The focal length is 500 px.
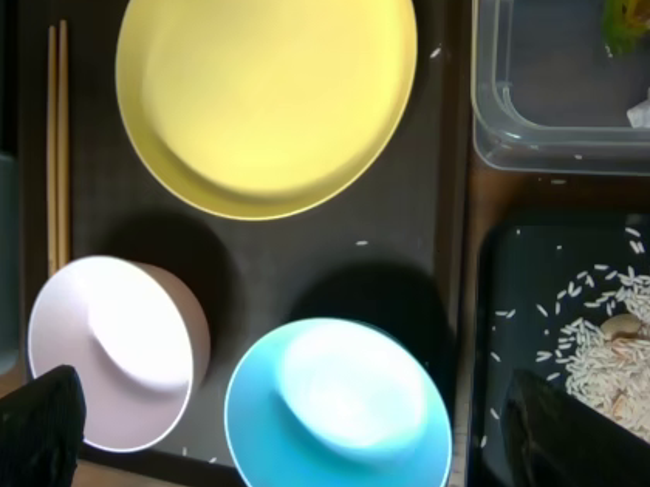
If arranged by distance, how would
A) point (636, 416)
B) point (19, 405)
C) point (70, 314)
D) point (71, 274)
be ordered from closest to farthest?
point (19, 405)
point (636, 416)
point (71, 274)
point (70, 314)

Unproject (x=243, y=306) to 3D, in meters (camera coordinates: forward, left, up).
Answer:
(0.319, 0.052, -0.040)

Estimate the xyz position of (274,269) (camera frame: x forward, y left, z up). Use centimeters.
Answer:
(31.2, 3.2, -1.6)

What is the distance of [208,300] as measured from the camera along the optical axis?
0.33 metres

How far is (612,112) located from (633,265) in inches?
3.05

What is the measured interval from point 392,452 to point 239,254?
148 mm

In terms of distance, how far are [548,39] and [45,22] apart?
323 millimetres

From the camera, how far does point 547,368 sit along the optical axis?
0.915ft

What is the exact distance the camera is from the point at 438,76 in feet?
0.91

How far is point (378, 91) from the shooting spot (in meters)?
0.28

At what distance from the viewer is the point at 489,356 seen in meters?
0.29

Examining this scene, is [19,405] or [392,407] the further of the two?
[392,407]

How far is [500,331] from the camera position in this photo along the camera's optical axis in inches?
11.15

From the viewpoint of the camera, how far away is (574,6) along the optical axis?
0.26 metres

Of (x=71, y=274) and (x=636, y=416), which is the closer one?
(x=636, y=416)

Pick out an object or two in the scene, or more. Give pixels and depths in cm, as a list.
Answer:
- white bowl (118, 347): 34.0 cm
- light blue bowl (336, 408): 30.2 cm

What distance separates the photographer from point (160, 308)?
328mm

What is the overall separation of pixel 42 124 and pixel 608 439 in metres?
0.38
